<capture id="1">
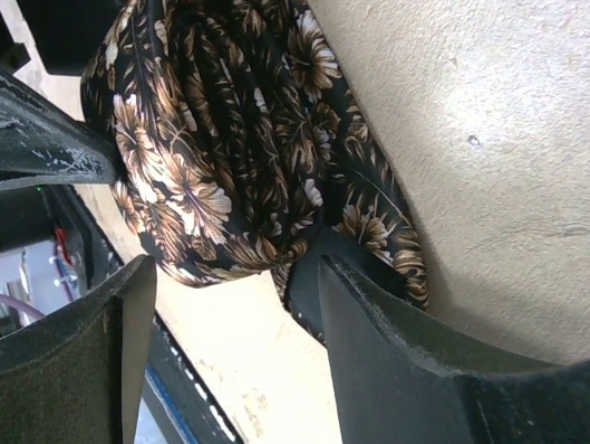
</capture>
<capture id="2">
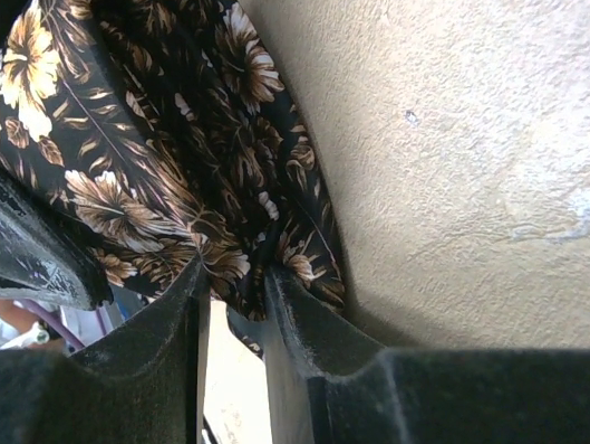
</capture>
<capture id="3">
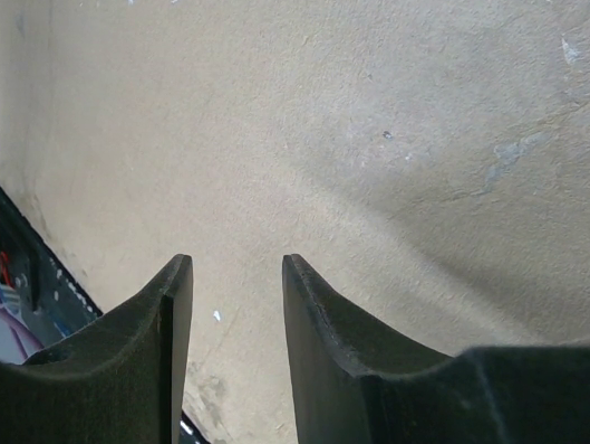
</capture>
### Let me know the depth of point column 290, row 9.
Roughly 16.7 centimeters from the viewpoint.

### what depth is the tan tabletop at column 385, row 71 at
15.1 centimeters or so.

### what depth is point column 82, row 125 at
It's about 29.4 centimeters away.

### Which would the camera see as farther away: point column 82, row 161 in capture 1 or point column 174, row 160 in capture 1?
I'd go with point column 82, row 161 in capture 1.

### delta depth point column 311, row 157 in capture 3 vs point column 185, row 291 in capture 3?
About 5.8 centimeters further away.

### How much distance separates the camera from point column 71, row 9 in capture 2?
Point column 71, row 9 in capture 2 sits about 10.1 centimeters away.

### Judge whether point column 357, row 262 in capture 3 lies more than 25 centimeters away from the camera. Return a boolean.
False

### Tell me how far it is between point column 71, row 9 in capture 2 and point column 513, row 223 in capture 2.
Around 9.8 centimeters.

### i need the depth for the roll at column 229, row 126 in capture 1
Approximately 13.1 centimeters.

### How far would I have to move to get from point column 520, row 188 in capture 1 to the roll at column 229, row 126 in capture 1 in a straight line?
About 7.3 centimeters, straight-line.

